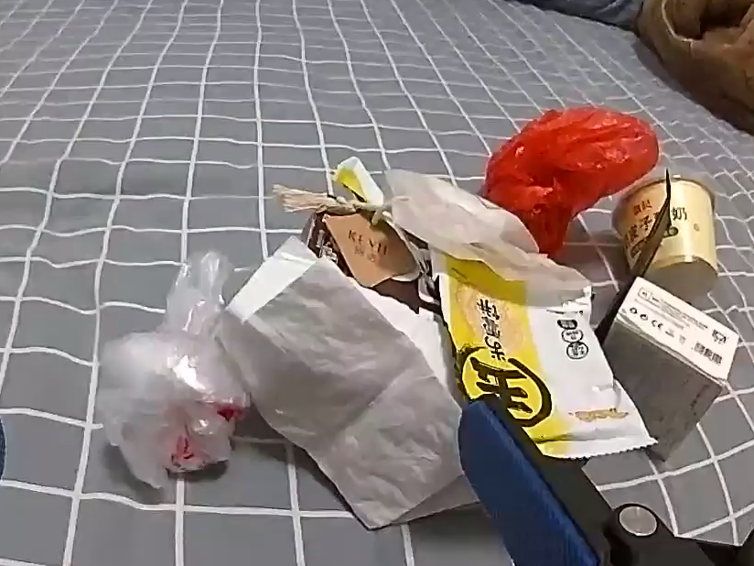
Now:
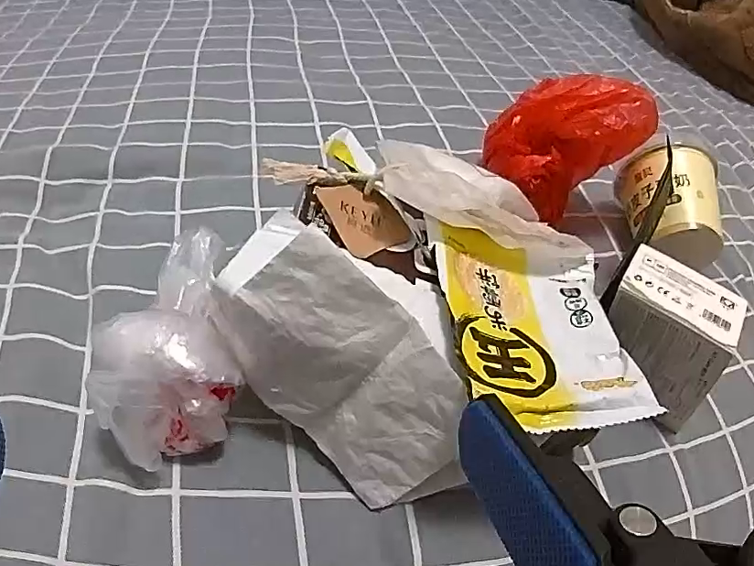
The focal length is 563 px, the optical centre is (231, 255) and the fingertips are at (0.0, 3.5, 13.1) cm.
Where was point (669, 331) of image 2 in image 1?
[661, 363]
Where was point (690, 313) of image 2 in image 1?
[682, 346]
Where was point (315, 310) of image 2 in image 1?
[324, 339]
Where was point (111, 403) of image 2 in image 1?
[120, 420]
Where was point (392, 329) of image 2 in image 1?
[397, 358]
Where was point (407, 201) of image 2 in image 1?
[413, 233]
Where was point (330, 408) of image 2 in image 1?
[333, 430]
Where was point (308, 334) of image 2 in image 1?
[316, 361]
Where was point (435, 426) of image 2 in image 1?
[433, 451]
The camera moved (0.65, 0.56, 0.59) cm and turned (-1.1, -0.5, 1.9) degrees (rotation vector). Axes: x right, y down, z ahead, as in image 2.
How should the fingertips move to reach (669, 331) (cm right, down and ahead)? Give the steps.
Match in image 1: (661, 363)
Lens distortion: too large to triangulate
Estimated depth ≈ 19.8 cm
Right of the camera ≈ 20.0 cm
Down from the camera ≈ 3.4 cm
Offset = (right, down, depth) − fingertips = (20.0, 3.4, 19.8) − (0.0, 3.5, 13.1) = (20.0, -0.1, 6.7) cm
Would the fingertips close on that exact spot? no
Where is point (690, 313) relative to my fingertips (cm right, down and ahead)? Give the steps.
Match in image 1: (682, 346)
Lens distortion: too large to triangulate
Estimated depth ≈ 19.1 cm
Right of the camera ≈ 20.8 cm
Down from the camera ≈ 2.6 cm
Offset = (right, down, depth) − fingertips = (20.8, 2.6, 19.1) − (0.0, 3.5, 13.1) = (20.8, -0.9, 6.0) cm
Would the fingertips close on that exact spot? no
